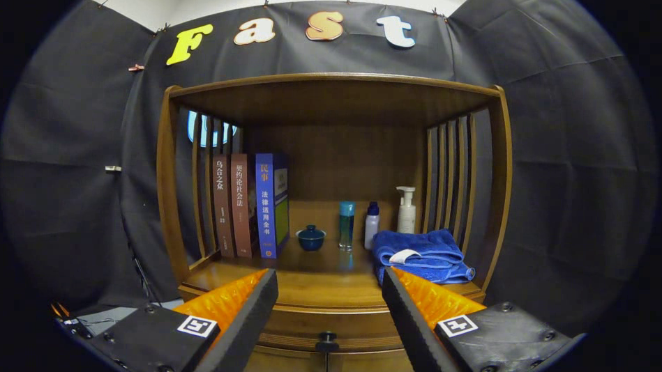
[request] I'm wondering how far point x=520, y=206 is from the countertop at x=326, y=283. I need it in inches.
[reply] About 30.4 inches.
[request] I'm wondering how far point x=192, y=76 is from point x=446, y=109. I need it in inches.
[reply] About 46.2 inches.
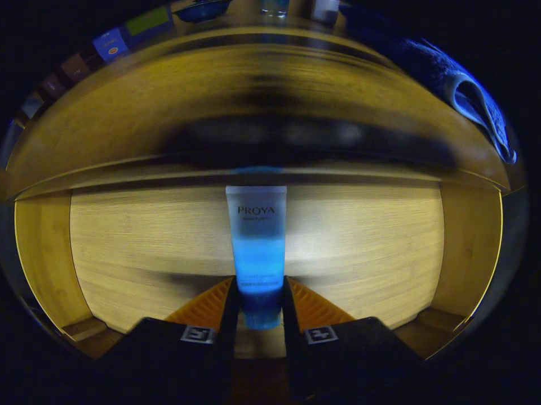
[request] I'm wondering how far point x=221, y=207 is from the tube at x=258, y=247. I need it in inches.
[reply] About 2.5 inches.
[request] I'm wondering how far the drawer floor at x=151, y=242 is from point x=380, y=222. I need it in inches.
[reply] About 8.8 inches.
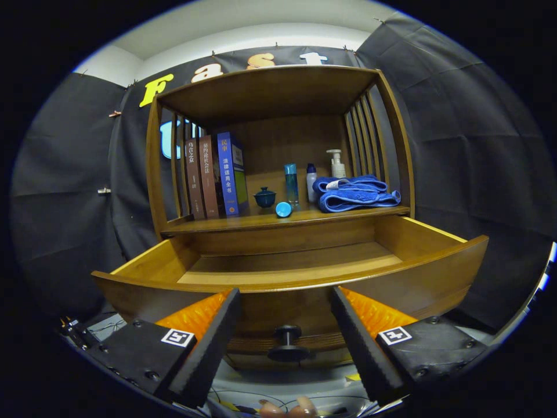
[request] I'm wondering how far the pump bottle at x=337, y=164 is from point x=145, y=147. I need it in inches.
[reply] About 45.6 inches.
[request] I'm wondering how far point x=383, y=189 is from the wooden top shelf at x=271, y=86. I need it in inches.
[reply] About 15.3 inches.
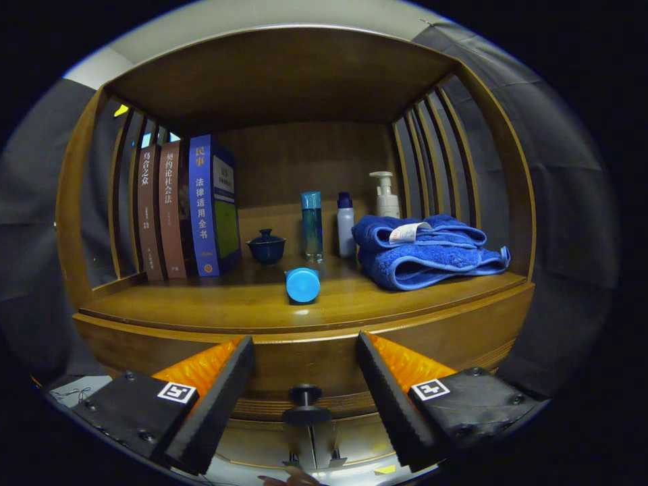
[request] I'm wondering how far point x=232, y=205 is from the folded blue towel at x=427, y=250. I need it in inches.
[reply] About 14.8 inches.
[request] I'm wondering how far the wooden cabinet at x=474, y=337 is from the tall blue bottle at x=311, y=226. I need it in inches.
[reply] About 12.7 inches.
